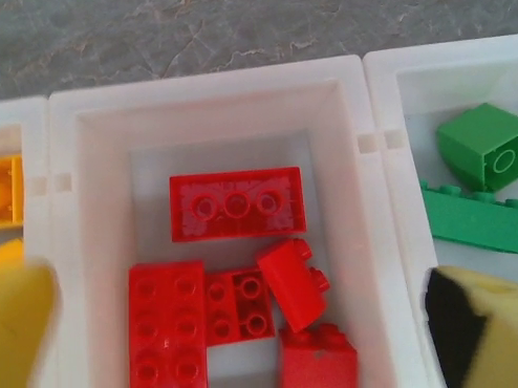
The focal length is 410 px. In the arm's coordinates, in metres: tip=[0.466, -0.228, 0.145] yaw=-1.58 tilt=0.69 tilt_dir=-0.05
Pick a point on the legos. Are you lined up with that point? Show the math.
Legos: pixel (236, 205)
Spot straight below the gripper: (232, 260)
Offset right in the picture ~ 0.003 m
Offset up in the picture ~ 0.027 m
Picture right, in the arm's axes = (cos(yaw), sin(yaw)) = (cos(-1.58), sin(-1.58)) = (-0.009, -1.000)
Picture up, in the arm's axes = (-sin(yaw), cos(yaw)) = (1.000, -0.009)
Move = offset right * picture right + offset up * picture up = 0.003 * (-0.009, -1.000) + 0.027 * (1.000, -0.009) = (0.027, -0.003) m
Goal = tip + move = (0.466, -0.228) + (0.027, -0.003) = (0.493, -0.231) m
Length of the move = sqrt(0.027**2 + (-0.003)**2) = 0.027 m
Lined up (within 0.02 m)? 0.027 >= 0.02, so no
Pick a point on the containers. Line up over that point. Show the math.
Containers: pixel (215, 84)
Spot straight below the gripper: (232, 260)
Offset right in the picture ~ -0.006 m
Offset up in the picture ~ 0.068 m
Picture right, in the arm's axes = (cos(yaw), sin(yaw)) = (cos(-1.58), sin(-1.58)) = (-0.009, -1.000)
Picture up, in the arm's axes = (-sin(yaw), cos(yaw)) = (1.000, -0.009)
Move = offset right * picture right + offset up * picture up = -0.006 * (-0.009, -1.000) + 0.068 * (1.000, -0.009) = (0.068, 0.005) m
Goal = tip + move = (0.466, -0.228) + (0.068, 0.005) = (0.534, -0.223) m
Length of the move = sqrt(0.068**2 + 0.005**2) = 0.068 m
Lined up before moving (within 0.02 m)? 0.068 >= 0.02, so no
